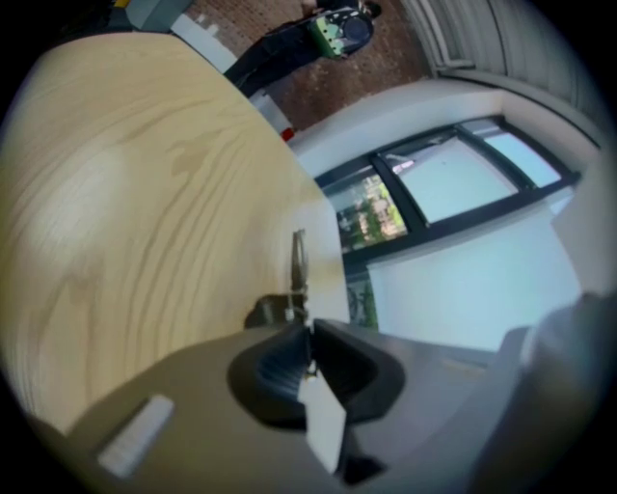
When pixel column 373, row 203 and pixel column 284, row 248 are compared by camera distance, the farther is pixel column 373, row 203.
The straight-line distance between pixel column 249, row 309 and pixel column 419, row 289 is 743 mm.
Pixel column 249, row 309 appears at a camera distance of 118 mm.
